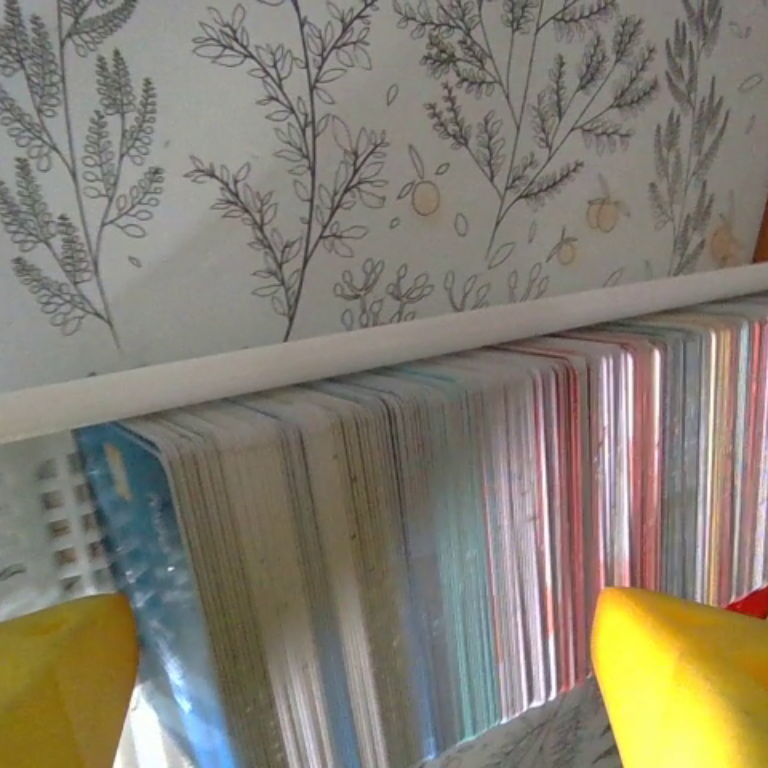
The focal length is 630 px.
**right or left: where does the credit cards at <482, 528> have to go to get to the long white tray at <324, 365>?**
left

**Which vertical direction in the frame gets the credit cards at <482, 528> over to the long white tray at <324, 365>?**
up

